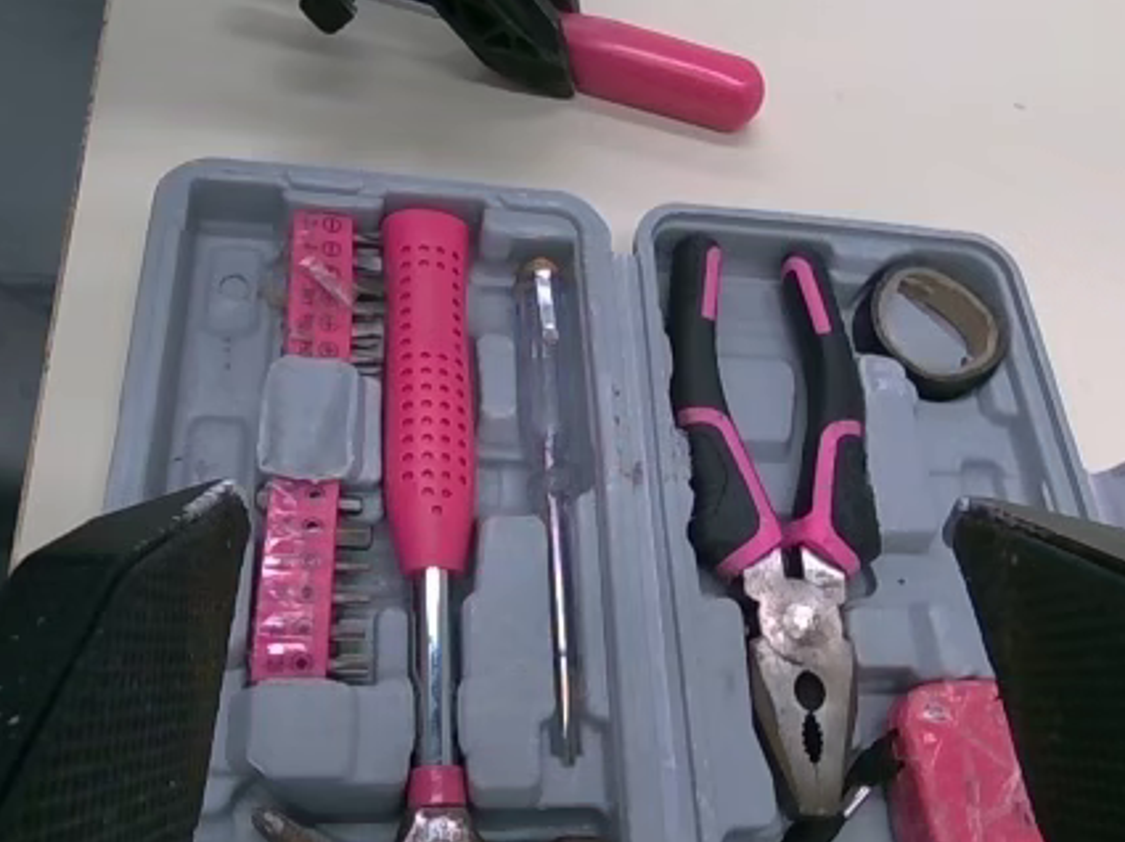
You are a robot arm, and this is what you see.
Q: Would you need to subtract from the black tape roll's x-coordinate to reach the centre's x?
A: Yes.
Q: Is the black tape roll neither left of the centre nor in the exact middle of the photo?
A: Yes.
